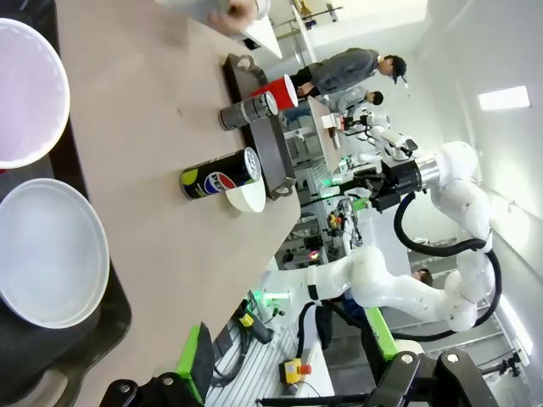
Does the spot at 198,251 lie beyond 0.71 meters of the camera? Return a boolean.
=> false
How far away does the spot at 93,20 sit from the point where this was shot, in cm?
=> Roughly 32.7 centimeters.
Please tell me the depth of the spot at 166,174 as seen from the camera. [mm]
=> 457 millimeters from the camera.
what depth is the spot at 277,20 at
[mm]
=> About 3330 millimeters from the camera.
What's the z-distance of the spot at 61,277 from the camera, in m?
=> Approximately 0.241 meters.
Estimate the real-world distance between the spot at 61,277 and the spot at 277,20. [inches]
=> 155.0 inches
